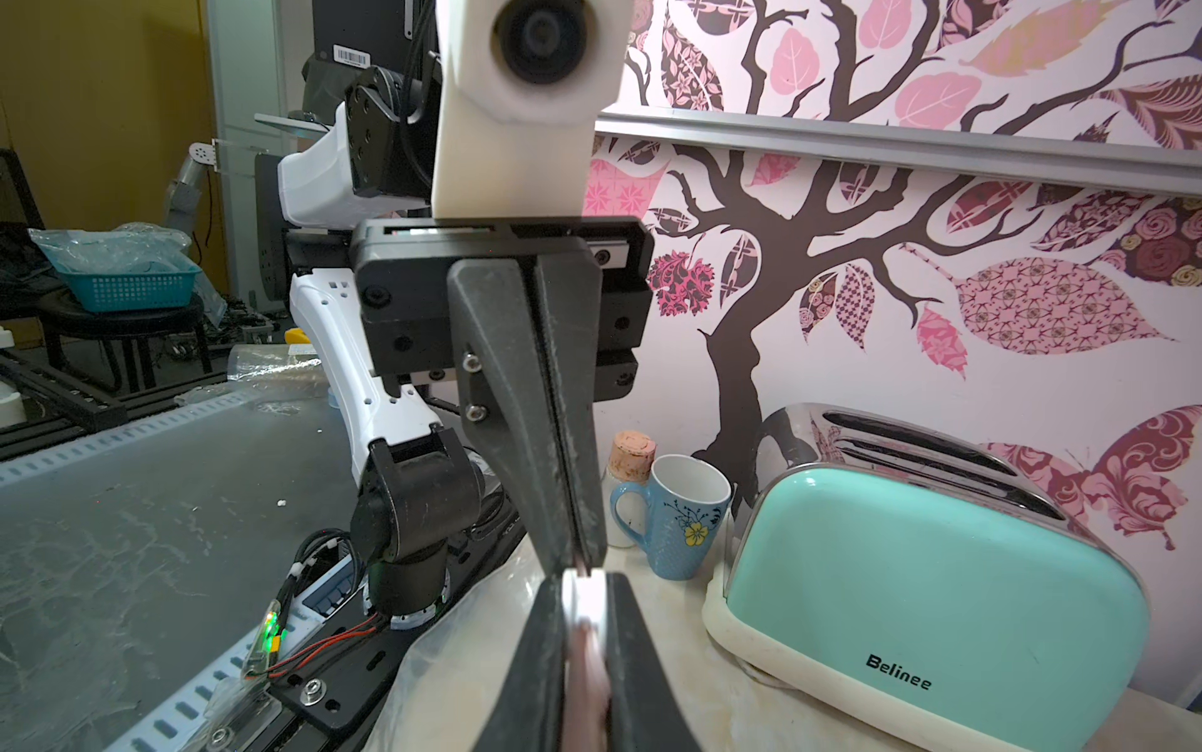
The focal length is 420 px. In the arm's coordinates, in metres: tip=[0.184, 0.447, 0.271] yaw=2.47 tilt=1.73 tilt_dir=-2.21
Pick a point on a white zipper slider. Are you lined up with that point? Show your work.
White zipper slider: pixel (586, 595)
Spot straight below the gripper: (588, 602)
Gap right in the image ~ -0.002 m
Gap up in the image ~ -0.008 m
Image right, in the arm's axes = (cos(yaw), sin(yaw)) = (cos(2.47), sin(2.47)) = (-0.783, 0.622)
Image up, in the arm's axes = (-sin(yaw), cos(yaw)) = (-0.622, -0.783)
Move = gap right * image right + gap up * image up = -0.002 * (-0.783, 0.622) + (-0.008) * (-0.622, -0.783) = (0.007, 0.005) m
Target = tip + move = (0.184, 0.447) + (0.007, 0.005) = (0.191, 0.452) m
Distance to move = sqrt(0.007**2 + 0.005**2) = 0.009 m
Lined up (within 0.02 m)? 0.009 < 0.02, so yes
